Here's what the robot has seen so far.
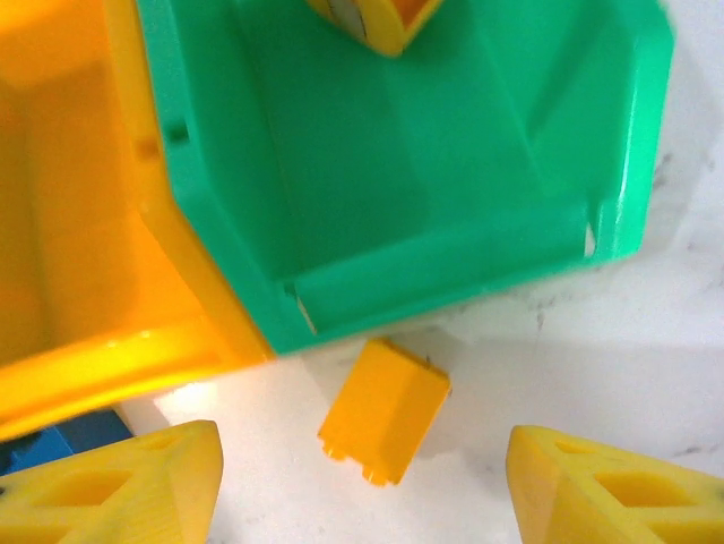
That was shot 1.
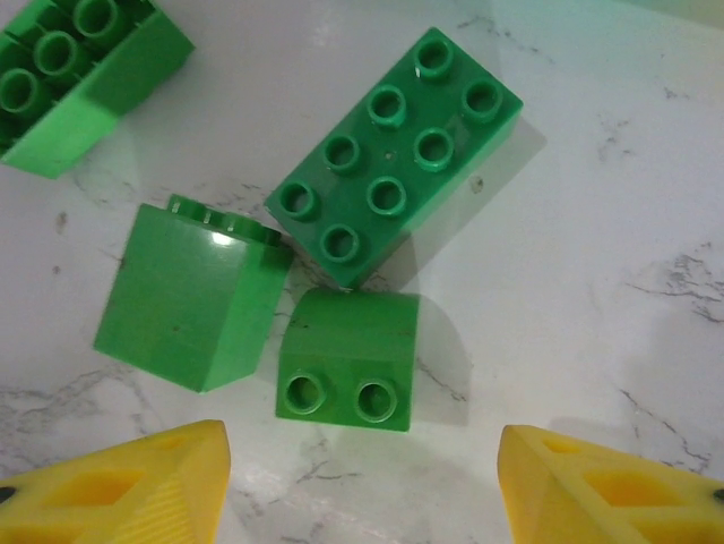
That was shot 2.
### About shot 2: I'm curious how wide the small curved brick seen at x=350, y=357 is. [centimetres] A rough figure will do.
about 3 cm

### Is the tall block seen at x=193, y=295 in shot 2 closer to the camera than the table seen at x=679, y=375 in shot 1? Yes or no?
yes

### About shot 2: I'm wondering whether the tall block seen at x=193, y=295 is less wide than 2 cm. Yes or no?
no

